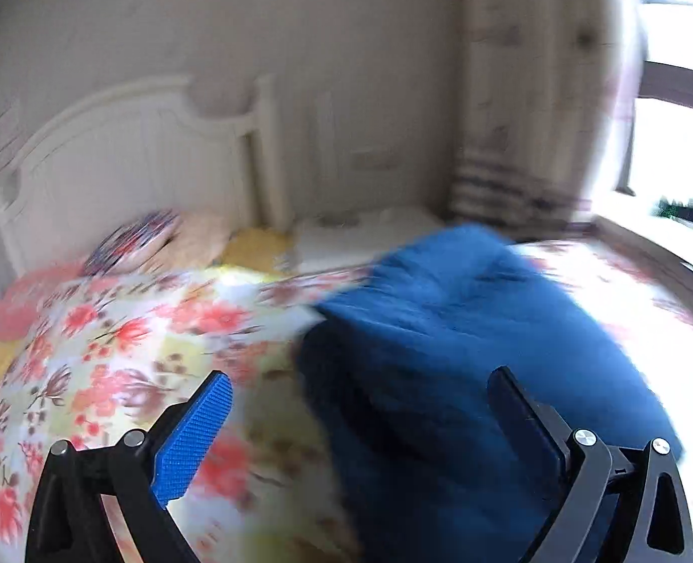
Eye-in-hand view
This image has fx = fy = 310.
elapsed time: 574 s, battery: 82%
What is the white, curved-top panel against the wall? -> It is the headboard of a bed.
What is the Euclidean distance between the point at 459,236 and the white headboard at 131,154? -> It comes to 1.159m.
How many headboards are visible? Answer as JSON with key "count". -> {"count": 1}
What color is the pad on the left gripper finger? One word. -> Blue
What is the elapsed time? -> The elapsed time is 574 s.
